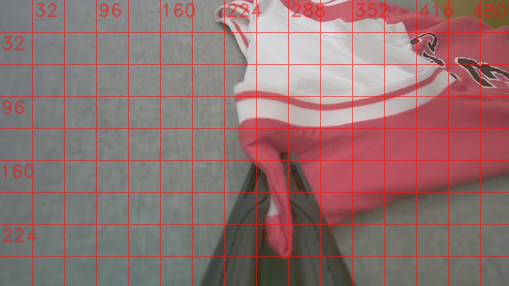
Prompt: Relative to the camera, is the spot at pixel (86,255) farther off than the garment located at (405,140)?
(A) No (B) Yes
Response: A

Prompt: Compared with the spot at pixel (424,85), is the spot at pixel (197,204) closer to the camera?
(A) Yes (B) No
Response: A

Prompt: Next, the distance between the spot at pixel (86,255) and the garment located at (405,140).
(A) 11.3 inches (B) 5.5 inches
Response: B

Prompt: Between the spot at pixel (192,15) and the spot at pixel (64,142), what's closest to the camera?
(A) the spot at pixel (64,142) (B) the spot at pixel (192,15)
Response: A

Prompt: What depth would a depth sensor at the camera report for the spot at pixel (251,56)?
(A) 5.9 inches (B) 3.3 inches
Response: A

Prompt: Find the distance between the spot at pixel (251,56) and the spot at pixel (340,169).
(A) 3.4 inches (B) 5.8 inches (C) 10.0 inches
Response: A

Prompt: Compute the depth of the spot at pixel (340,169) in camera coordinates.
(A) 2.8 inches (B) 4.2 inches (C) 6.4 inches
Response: B

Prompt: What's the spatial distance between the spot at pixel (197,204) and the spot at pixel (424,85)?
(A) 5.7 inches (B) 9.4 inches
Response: A

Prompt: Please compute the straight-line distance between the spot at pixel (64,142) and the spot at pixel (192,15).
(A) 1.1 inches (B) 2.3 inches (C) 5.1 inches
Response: C

